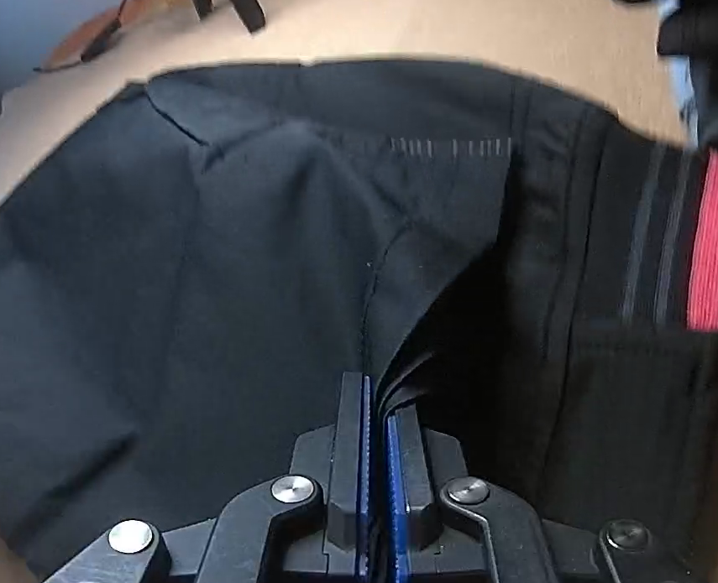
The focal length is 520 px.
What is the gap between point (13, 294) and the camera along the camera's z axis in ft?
0.756

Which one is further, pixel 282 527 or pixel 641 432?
pixel 641 432

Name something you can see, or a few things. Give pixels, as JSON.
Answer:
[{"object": "pants", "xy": [279, 259]}]

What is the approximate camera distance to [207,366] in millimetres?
171

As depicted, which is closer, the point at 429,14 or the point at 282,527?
the point at 282,527

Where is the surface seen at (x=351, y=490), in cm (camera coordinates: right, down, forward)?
(-0.1, 3.3, 8.1)

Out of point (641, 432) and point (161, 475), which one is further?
point (161, 475)

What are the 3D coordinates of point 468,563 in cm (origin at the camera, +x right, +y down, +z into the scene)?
(1.6, 4.0, 6.8)

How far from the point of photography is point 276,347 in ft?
0.529

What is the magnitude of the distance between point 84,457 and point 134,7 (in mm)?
508

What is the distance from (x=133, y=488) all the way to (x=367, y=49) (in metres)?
0.230

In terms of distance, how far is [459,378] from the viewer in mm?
122

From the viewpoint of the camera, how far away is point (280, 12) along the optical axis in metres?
0.310

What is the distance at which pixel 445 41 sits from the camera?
0.227 metres

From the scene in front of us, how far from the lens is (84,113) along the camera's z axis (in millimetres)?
389

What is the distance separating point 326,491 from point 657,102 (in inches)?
7.08

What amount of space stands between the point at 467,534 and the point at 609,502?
0.055 metres

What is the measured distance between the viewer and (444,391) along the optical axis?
118 millimetres
